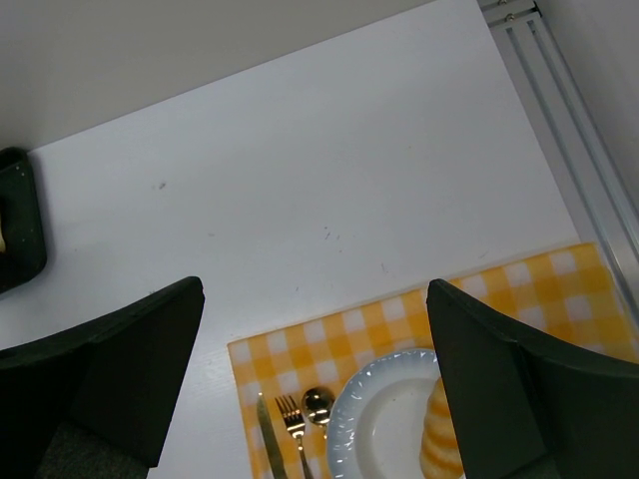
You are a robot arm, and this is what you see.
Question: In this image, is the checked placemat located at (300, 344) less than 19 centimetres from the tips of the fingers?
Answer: no

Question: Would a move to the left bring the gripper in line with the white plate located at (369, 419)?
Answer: no

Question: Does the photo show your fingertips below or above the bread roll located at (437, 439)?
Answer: above

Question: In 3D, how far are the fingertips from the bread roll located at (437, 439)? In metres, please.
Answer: about 0.331 metres

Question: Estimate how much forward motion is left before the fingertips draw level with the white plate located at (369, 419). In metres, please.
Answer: about 0.046 metres

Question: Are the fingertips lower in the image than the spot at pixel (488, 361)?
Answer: no

